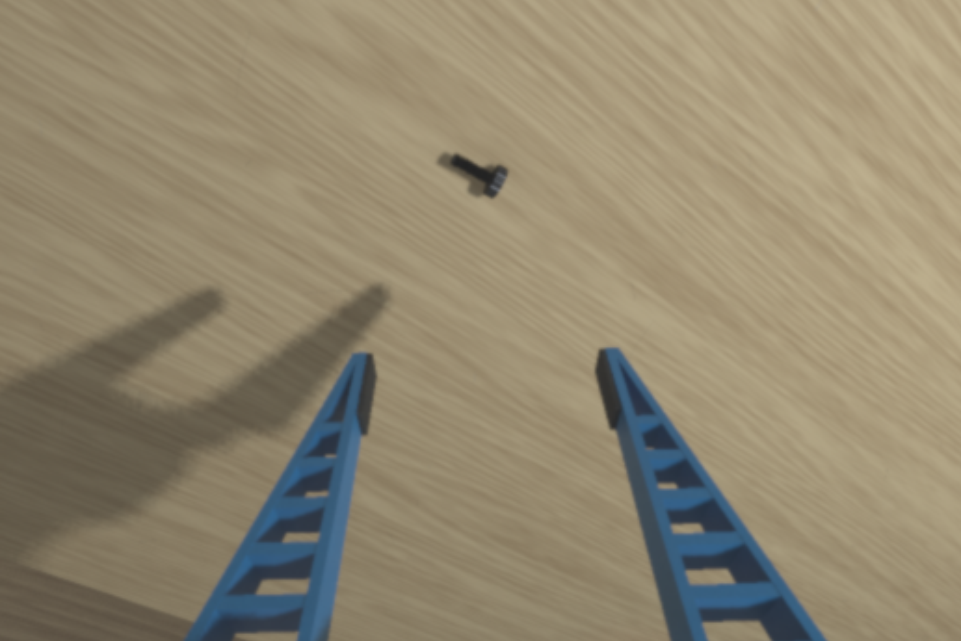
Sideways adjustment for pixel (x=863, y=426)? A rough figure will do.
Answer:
227 millimetres right
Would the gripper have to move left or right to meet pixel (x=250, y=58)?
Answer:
left
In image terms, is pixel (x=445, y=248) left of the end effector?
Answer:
yes
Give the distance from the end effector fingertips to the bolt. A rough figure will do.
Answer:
about 103 millimetres
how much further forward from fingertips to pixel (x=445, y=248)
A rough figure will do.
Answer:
about 104 millimetres
